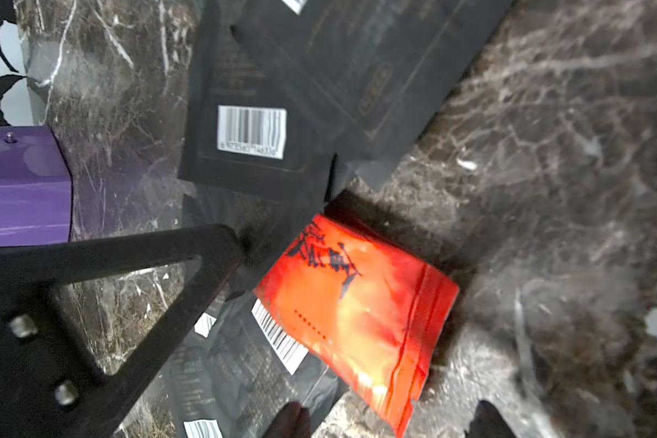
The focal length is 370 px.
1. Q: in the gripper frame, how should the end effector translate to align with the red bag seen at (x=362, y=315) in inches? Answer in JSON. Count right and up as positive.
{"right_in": -0.3, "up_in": 0.2}
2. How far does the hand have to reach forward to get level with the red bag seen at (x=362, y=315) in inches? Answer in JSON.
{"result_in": 1.1}
